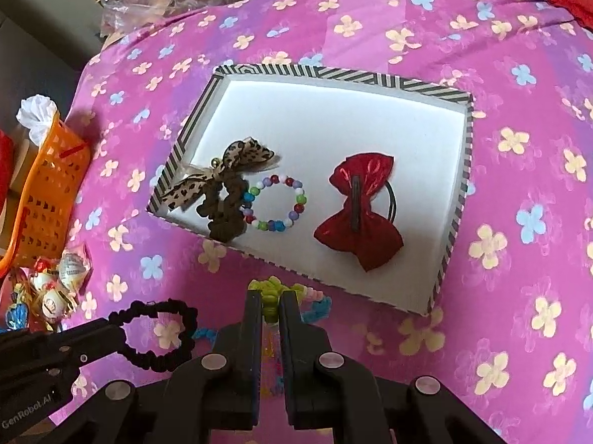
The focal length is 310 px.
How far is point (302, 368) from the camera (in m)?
0.08
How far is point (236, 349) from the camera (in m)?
0.09
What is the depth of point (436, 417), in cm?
5.3
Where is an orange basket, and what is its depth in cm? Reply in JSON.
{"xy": [60, 165], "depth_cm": 45.8}
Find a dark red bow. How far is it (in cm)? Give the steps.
Location: (359, 231)
Edges: (349, 157), (361, 265)
Size in the image = √((361 - 349)² + (265 - 157)²) = 109 px
True size ≈ 10.3 cm
Depth = focal length × true size / size in the image = 310 × 10.3 / 109 = 29.3 cm
